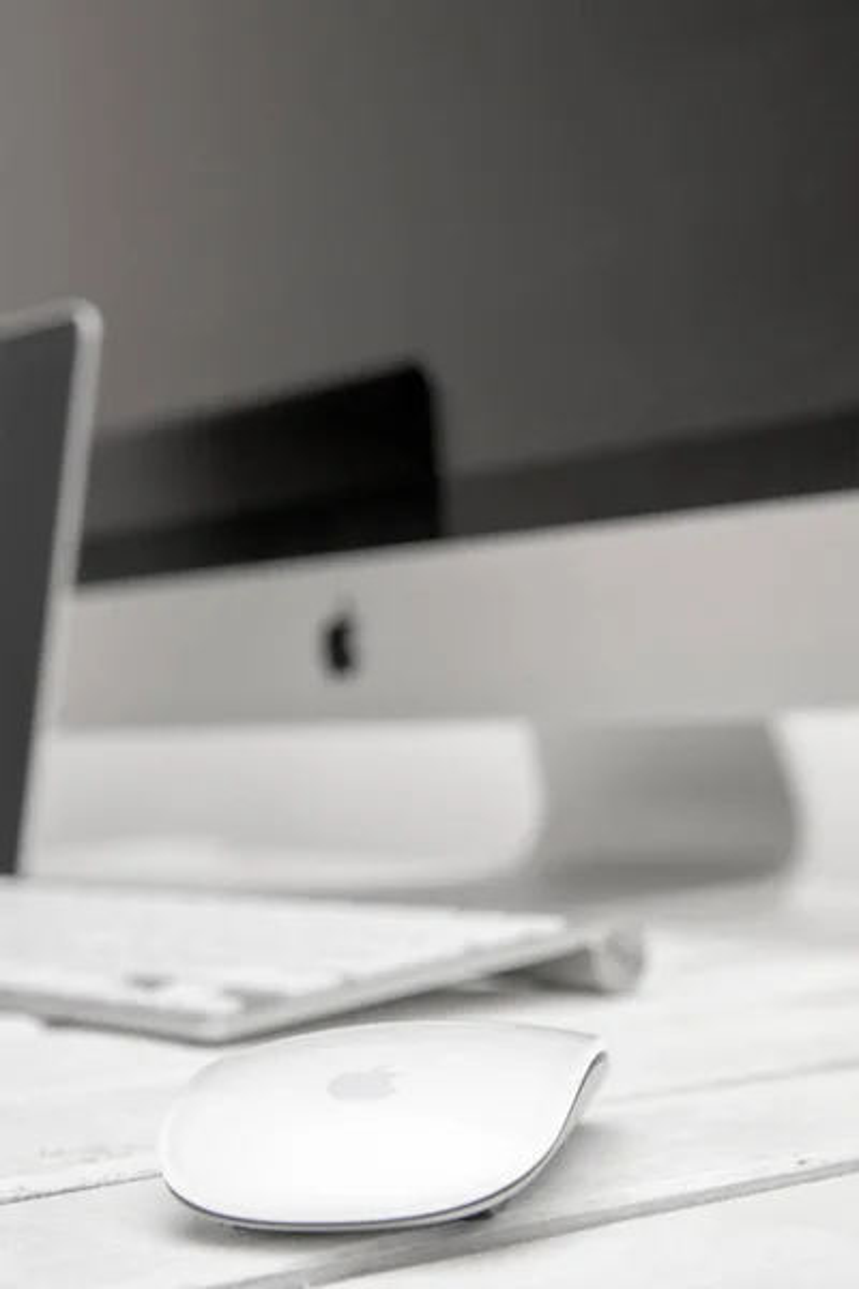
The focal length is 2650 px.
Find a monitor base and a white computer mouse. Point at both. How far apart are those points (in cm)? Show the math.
Monitor base: at (417, 806), depth ~ 100.1 cm
White computer mouse: at (379, 1124), depth ~ 41.2 cm
Offset across the image ~ 1.4 cm
Depth offset = 100.1 - 41.2 = 58.9 cm
Total distance = sqrt(offset across the image**2 + depth offset**2) = sqrt(1.4**2 + 58.9**2) = 58.9 cm
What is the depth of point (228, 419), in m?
0.805
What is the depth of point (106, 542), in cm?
86.3
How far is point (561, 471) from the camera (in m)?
0.679
